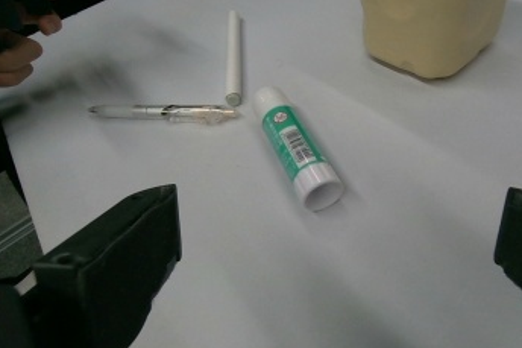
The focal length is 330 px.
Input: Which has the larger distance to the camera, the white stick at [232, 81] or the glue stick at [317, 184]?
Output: The white stick is deeper.
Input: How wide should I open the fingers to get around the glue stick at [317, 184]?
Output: I'd put it at 2.2cm.
